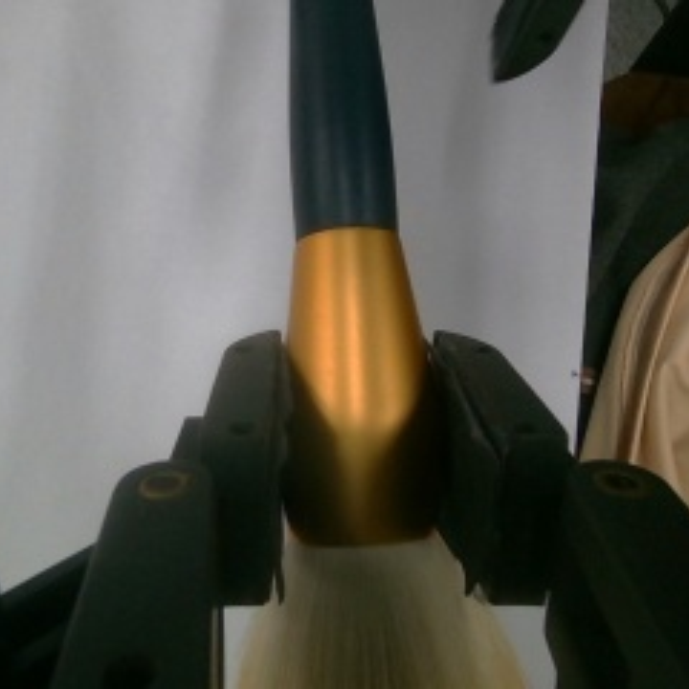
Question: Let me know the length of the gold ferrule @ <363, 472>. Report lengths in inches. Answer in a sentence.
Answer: Judging from the image, the gold ferrule @ <363, 472> is about 1.6 in long.

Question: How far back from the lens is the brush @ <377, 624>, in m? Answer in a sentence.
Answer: The camera sees the brush @ <377, 624> at a depth of 0.073 m.

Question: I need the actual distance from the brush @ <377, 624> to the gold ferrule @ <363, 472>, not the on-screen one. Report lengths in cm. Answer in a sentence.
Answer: distance from the brush @ <377, 624> to the gold ferrule @ <363, 472> is roughly 1.8 cm

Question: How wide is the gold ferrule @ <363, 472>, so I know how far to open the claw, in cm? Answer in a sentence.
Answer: The gold ferrule @ <363, 472> measures 1.8 cm across.

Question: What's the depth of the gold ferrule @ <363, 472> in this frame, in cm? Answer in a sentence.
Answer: The gold ferrule @ <363, 472> appears at a camera distance of 8.1 cm.

